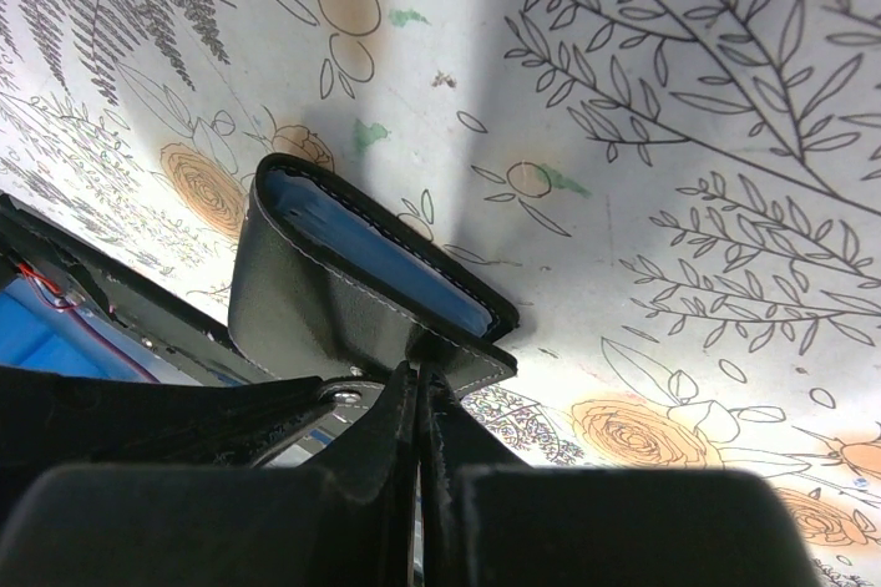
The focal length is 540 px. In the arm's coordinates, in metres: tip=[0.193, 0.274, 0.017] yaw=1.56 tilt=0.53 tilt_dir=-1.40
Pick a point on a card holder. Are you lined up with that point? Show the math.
Card holder: pixel (353, 299)
Where the gripper would land: (446, 330)
Offset right in the picture ≈ -0.017 m
Offset up in the picture ≈ 0.024 m
Picture right, in the arm's axes = (cos(yaw), sin(yaw)) = (cos(1.56), sin(1.56)) = (0.011, 1.000)
Picture up, in the arm's axes = (-sin(yaw), cos(yaw)) = (-1.000, 0.011)
Move = offset right × picture right + offset up × picture up = -0.017 × (0.011, 1.000) + 0.024 × (-1.000, 0.011) = (-0.024, -0.017) m
Goal = tip + move = (0.193, 0.274) + (-0.024, -0.017) = (0.169, 0.257) m
Distance to move = √((-0.024)² + (-0.017)²) = 0.029 m
Lined up (within 0.02 m)? 0.029 ≥ 0.02, so no
